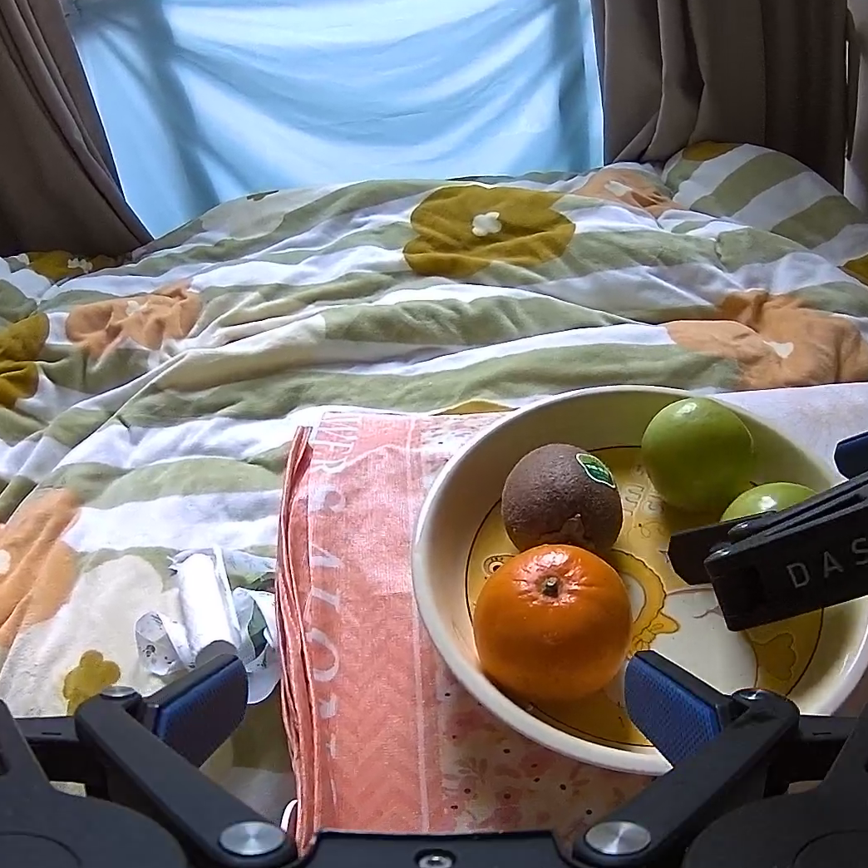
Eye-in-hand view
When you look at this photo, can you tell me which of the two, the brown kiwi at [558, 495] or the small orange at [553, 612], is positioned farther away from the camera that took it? brown kiwi
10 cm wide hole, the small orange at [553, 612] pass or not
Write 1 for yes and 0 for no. 1
